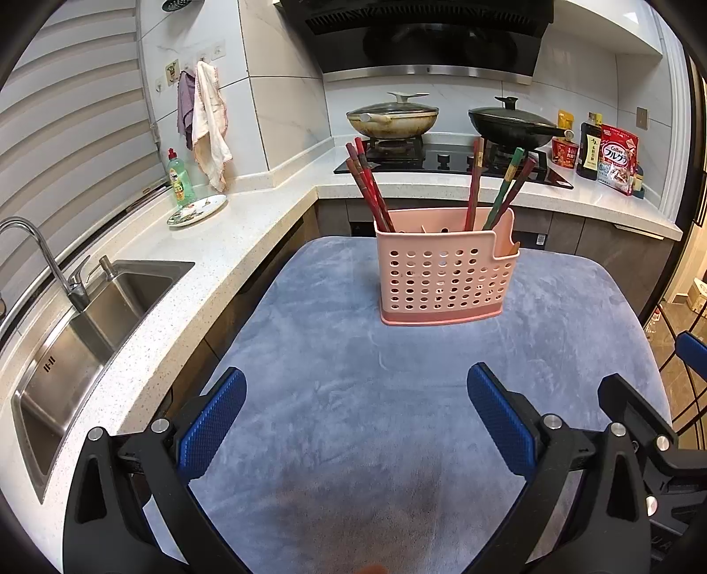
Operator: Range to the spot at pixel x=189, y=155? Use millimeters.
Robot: It's 736 millimeters away.
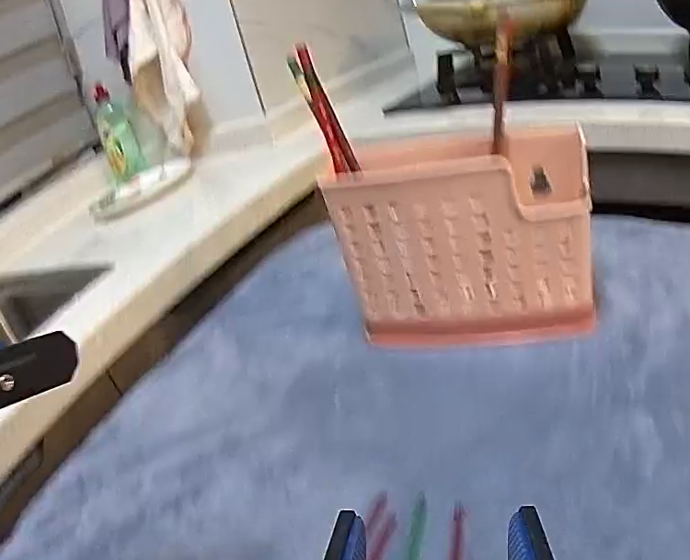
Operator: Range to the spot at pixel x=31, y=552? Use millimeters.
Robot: It's 369 millimeters away.
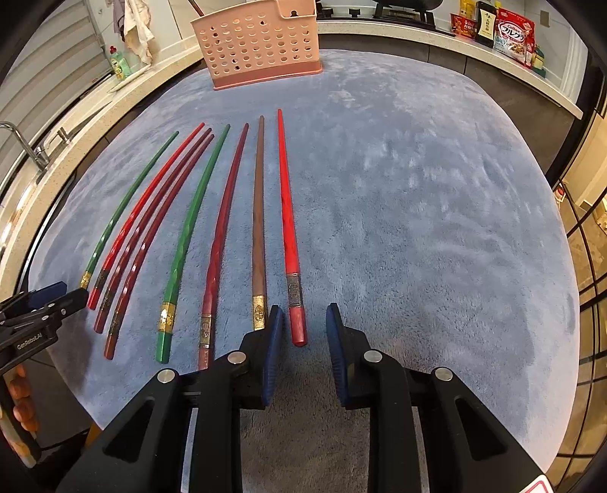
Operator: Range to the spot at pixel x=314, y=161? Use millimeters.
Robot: It's 183 millimeters away.
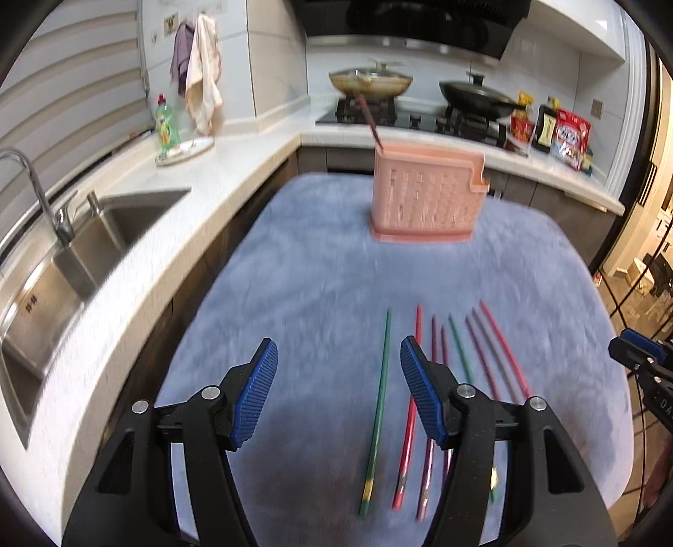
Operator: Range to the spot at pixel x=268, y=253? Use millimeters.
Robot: It's 393 millimeters away.
